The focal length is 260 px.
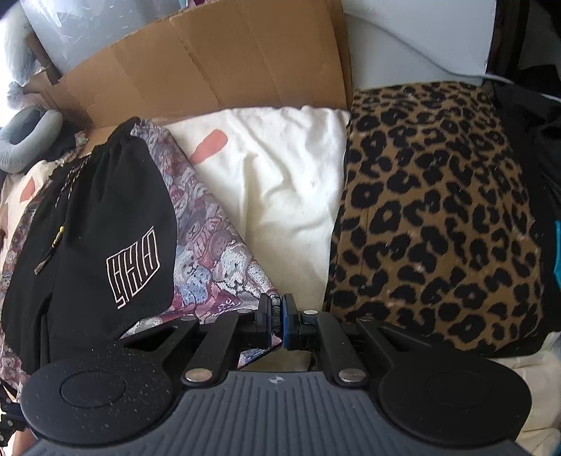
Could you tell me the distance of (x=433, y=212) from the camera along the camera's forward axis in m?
0.16

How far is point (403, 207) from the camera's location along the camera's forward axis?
0.17 metres

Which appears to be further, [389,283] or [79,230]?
[79,230]

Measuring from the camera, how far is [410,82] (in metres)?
0.26

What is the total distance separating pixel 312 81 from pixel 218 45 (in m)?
0.15

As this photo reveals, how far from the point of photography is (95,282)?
27.8 centimetres

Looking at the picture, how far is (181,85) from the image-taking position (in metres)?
0.39

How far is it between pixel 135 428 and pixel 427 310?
179 mm

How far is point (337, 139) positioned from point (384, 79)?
0.376 ft

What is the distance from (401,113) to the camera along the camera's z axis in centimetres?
20.8

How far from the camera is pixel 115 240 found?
30.3 centimetres

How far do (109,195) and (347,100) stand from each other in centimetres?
39.3

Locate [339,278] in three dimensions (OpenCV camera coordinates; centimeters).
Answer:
(4.5, 3.0, 18.0)

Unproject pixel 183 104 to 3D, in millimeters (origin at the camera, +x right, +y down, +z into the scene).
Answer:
(-181, -257, 432)

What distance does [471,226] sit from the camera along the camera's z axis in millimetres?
154

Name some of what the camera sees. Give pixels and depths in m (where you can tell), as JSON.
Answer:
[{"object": "cream sheet", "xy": [281, 182], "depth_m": 0.286}, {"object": "folded leopard-print cloth", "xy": [438, 228], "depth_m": 0.159}, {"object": "grey neck pillow", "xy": [28, 137]}, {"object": "bear-print garment", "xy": [217, 263]}, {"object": "black shorts", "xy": [105, 228], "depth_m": 0.321}]

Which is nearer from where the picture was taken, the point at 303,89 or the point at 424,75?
the point at 424,75

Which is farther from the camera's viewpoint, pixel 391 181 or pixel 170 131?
pixel 170 131
